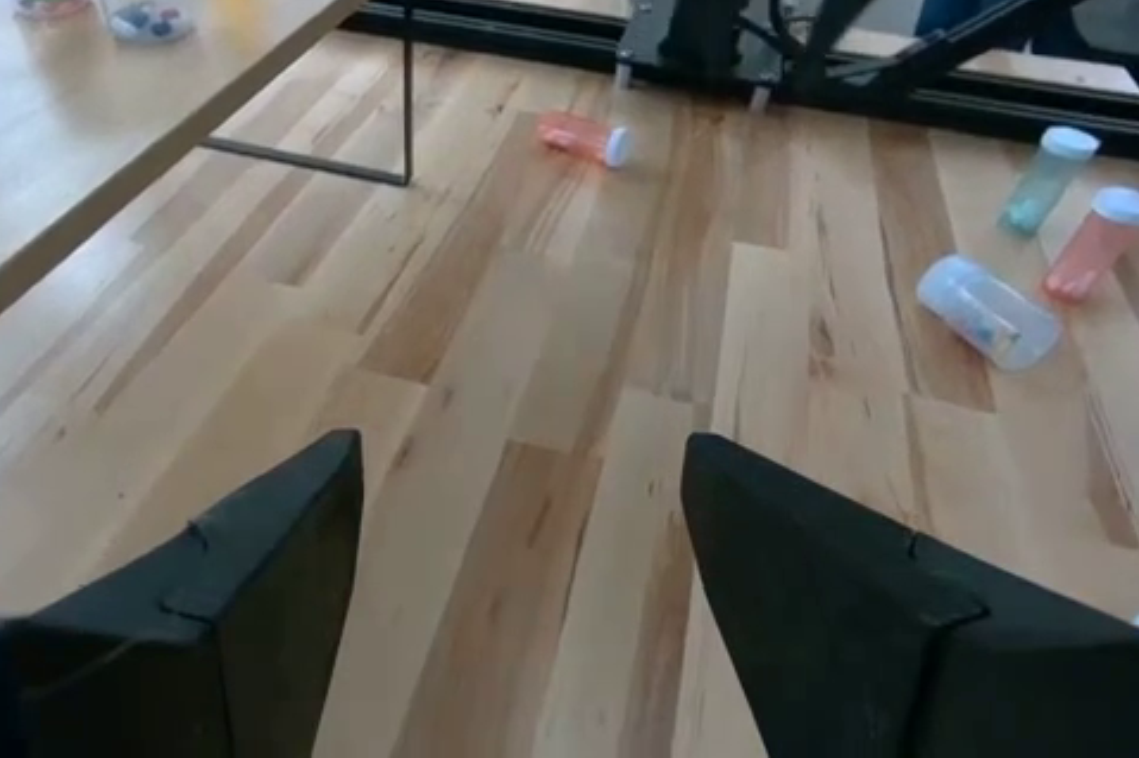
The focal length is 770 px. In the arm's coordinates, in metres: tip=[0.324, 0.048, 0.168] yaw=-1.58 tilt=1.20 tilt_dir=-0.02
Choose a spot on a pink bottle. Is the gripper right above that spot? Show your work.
Pink bottle: at (1121, 215)
Spot straight below the gripper: below the image
Error right in the image ≈ 0.325 m
Error up in the image ≈ 0.267 m
Image right, in the arm's axes = (cos(yaw), sin(yaw)) = (cos(-1.58), sin(-1.58)) = (-0.009, -1.000)
Image up, in the arm's axes = (-sin(yaw), cos(yaw)) = (1.000, -0.009)
Move = error right × image right + error up × image up = 0.325 × (-0.009, -1.000) + 0.267 × (1.000, -0.009) = (0.264, -0.327) m
New position = tip + move = (0.324, 0.048) + (0.264, -0.327) = (0.588, -0.279) m
Length of the move = √(0.264² + (-0.327)²) = 0.420 m
Lined up (within 0.02 m)? 0.420 ≥ 0.02, so no
